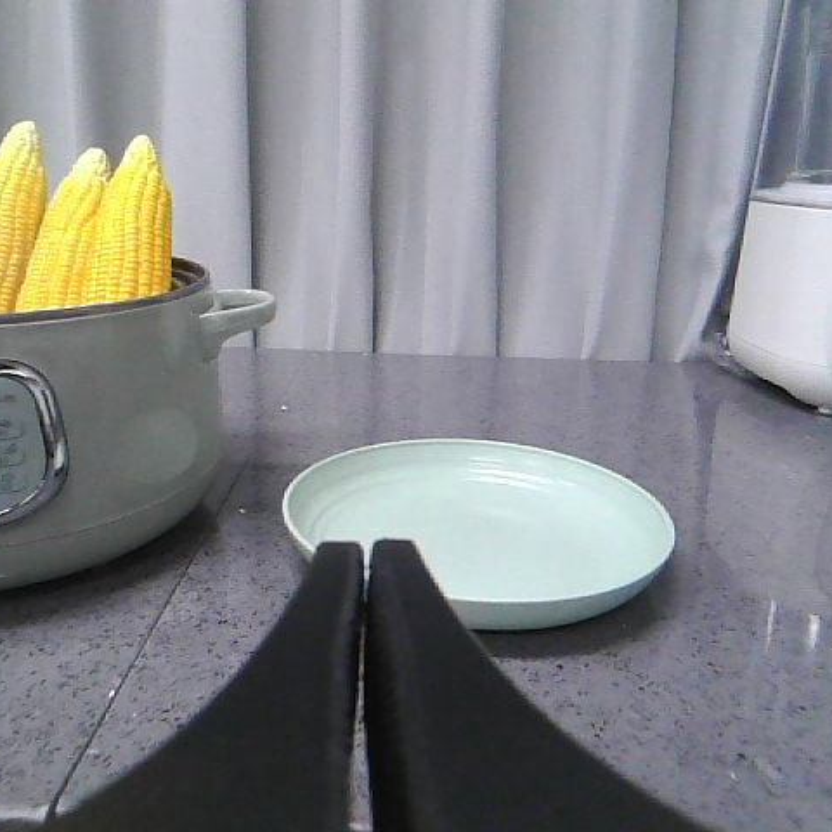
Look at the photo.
<question>How far must the jaws travel forward to reach the level of the pale green plate near column 533, row 538, in millimetres? Leave out the unit.</question>
<answer>290</answer>
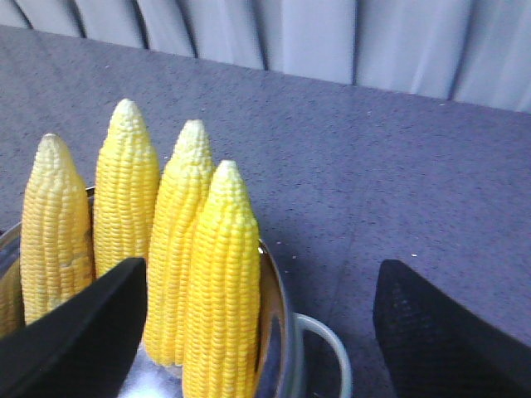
<question>How far must the jaws travel forward to reach the level of the cob near column 187, row 176, in millimetres? Leave out the unit.</question>
<answer>150</answer>
